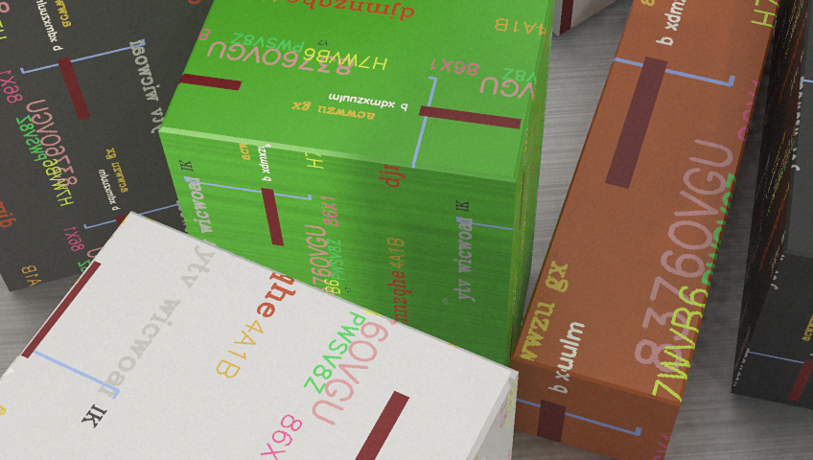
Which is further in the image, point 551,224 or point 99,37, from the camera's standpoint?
point 551,224

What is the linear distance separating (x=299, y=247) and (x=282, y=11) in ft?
0.18

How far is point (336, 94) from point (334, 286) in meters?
0.05

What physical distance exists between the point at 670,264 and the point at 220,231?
0.13 m

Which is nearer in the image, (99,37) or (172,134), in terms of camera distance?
(172,134)

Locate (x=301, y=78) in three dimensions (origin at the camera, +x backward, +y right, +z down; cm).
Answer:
(-27.3, -2.3, -3.3)

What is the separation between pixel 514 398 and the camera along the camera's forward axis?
0.18 m

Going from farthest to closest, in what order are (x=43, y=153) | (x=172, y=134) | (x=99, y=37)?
1. (x=43, y=153)
2. (x=99, y=37)
3. (x=172, y=134)

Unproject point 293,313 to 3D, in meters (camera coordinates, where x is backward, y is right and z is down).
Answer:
(-0.185, -0.017, 0.012)

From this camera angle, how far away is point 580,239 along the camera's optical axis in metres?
0.35

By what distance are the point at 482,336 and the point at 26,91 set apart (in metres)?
0.14

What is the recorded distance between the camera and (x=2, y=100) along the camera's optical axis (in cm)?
32.7

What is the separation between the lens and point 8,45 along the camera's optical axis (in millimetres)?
314

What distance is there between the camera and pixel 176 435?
174 mm

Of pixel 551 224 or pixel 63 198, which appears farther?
pixel 551 224

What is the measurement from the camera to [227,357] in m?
0.18

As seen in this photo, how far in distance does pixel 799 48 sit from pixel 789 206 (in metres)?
0.07

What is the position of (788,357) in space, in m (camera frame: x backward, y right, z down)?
(-0.340, 0.104, 0.035)

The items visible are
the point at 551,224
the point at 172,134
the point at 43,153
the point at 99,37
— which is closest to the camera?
the point at 172,134

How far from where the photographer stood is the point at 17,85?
32.5 centimetres

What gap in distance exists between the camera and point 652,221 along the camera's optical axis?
0.35 metres

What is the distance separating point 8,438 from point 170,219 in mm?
215

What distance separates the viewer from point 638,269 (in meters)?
0.34
